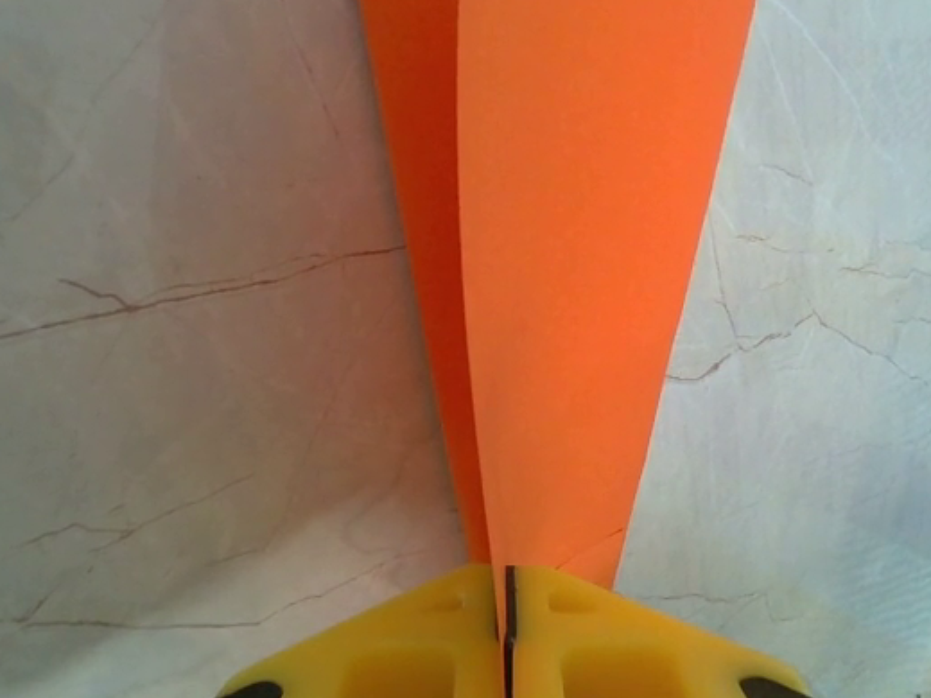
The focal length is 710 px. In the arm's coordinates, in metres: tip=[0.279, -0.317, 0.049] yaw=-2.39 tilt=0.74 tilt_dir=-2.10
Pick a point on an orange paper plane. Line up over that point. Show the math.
Orange paper plane: at (565, 210)
Spot straight below the gripper: (383, 519)
Offset right in the image ~ 0.038 m
Offset up in the image ~ 0.048 m
Image right, in the arm's axes = (cos(yaw), sin(yaw)) = (cos(-2.39), sin(-2.39)) = (-0.731, -0.683)
Image up, in the arm's axes = (-sin(yaw), cos(yaw)) = (0.683, -0.731)
Move = offset right * image right + offset up * image up = 0.038 * (-0.731, -0.683) + 0.048 * (0.683, -0.731) = (0.005, -0.061) m
Target = tip + move = (0.279, -0.317) + (0.005, -0.061) = (0.284, -0.378) m
Distance to move = sqrt(0.005**2 + (-0.061)**2) = 0.061 m
Lined up before moving (within 0.02 m)? 0.061 >= 0.02, so no
